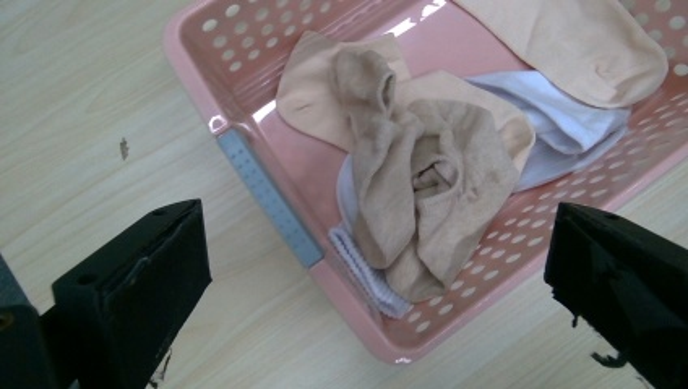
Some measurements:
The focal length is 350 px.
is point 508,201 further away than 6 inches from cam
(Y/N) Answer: Y
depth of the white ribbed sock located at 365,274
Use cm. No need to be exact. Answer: about 21 centimetres
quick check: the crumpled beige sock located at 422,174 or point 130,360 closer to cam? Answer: point 130,360
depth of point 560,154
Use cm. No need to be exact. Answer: about 24 centimetres
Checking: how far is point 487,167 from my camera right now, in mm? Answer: about 210 millimetres
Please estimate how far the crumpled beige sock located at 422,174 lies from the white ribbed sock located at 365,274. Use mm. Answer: about 73 millimetres
